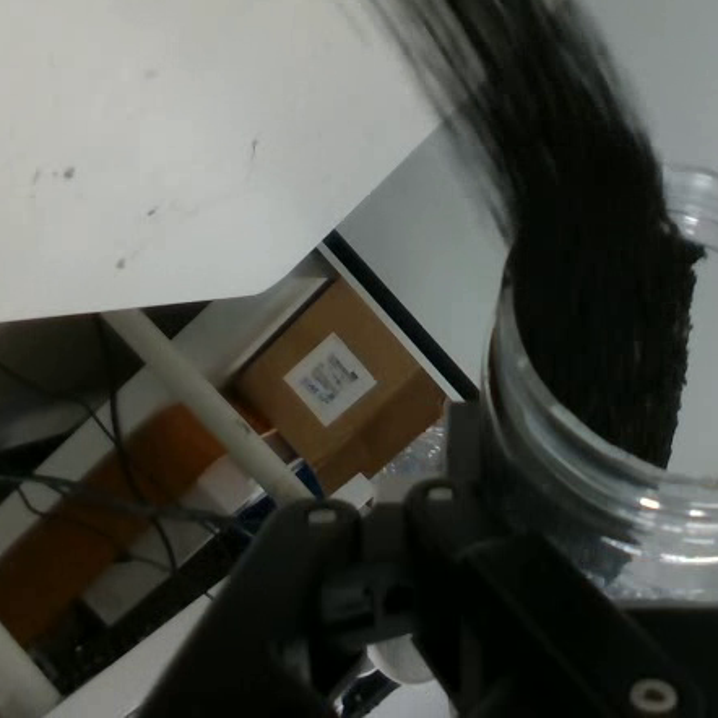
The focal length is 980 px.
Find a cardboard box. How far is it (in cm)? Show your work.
Location: (332, 371)
Edges: (287, 330), (395, 453)
Span in pixels = √((395 - 287)² + (453 - 330)²) = 164 px
Real span ≈ 23.4 cm
Distance = focal length · real span / span in pixels = 980 · 23.4 / 164 = 139.8 cm
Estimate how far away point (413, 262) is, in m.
1.228
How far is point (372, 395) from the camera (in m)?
1.372
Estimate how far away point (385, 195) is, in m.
1.222
